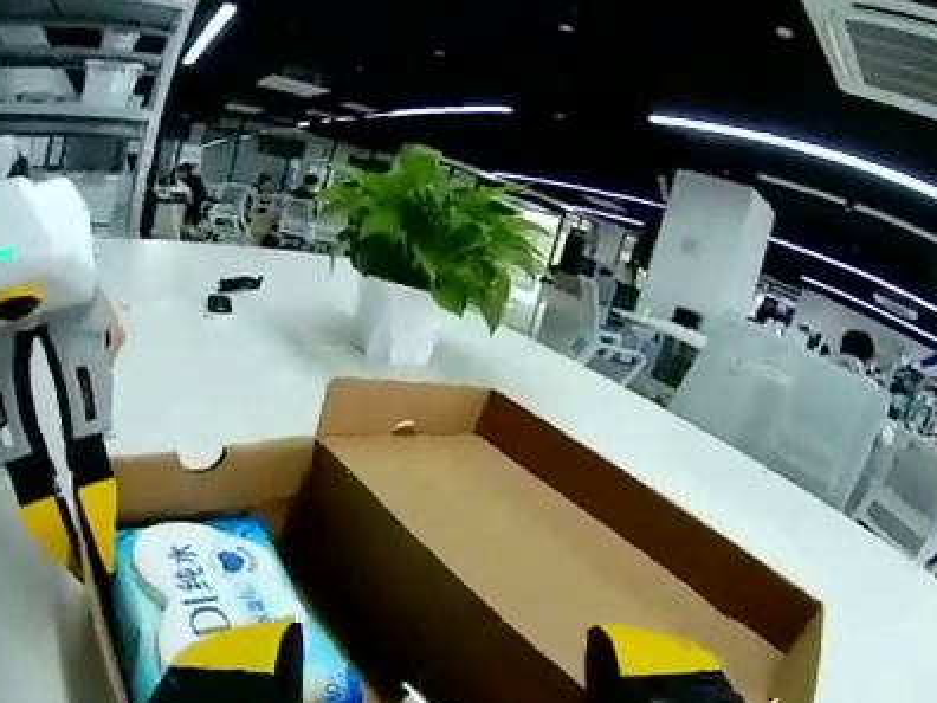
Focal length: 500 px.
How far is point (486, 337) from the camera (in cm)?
116.6
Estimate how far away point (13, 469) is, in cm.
16.9
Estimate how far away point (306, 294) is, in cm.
112.1
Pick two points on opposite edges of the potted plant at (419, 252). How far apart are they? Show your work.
Physical size ≈ 25.3 cm
Opposite edges: (363, 274), (517, 215)
Size in pixels = √((517 − 363)² + (274 − 215)²) = 165 px
